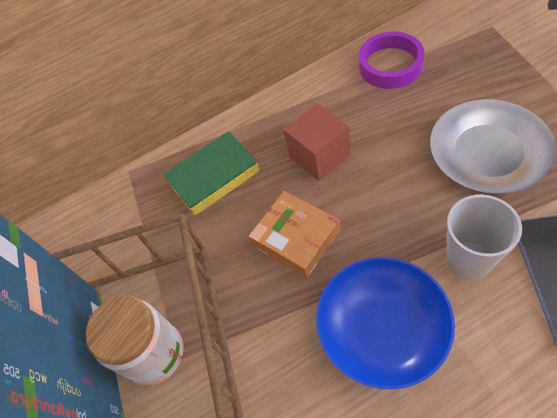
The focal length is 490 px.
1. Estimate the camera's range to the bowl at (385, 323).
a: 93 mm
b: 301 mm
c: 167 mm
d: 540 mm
d: 540 mm
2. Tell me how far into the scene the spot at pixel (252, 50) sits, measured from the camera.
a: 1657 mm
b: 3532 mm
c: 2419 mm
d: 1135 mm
d: 1135 mm
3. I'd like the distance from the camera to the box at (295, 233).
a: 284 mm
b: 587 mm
b: 587 mm
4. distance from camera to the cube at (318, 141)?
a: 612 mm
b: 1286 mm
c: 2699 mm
a: 612 mm
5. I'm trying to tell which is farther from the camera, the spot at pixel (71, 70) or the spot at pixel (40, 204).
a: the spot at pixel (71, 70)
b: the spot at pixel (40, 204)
b: the spot at pixel (40, 204)
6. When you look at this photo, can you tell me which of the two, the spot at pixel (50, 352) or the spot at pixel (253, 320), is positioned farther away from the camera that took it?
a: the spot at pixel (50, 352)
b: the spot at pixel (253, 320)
b: the spot at pixel (253, 320)
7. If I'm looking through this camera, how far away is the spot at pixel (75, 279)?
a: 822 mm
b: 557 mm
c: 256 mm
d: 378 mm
b: 557 mm
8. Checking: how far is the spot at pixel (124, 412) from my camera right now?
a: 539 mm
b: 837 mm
a: 539 mm
